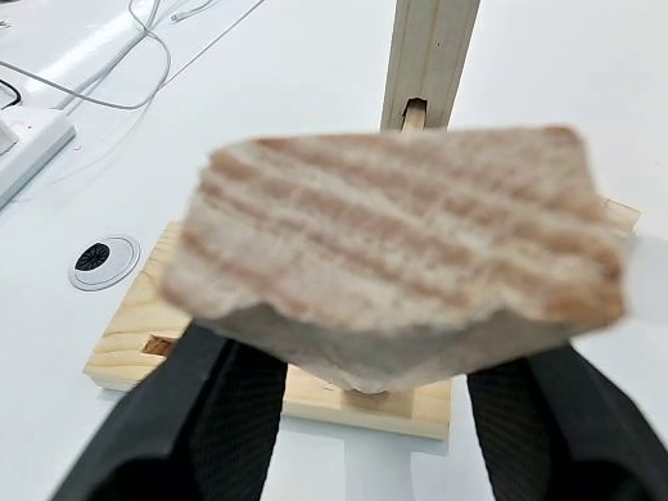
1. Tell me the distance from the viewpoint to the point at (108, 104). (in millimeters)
511 mm
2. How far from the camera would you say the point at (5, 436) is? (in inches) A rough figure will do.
11 in
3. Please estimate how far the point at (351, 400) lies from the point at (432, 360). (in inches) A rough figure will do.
7 in
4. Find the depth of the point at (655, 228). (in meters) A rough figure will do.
0.29 m
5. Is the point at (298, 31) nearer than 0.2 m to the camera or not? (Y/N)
N
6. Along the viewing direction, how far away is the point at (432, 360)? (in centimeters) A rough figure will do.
6 cm
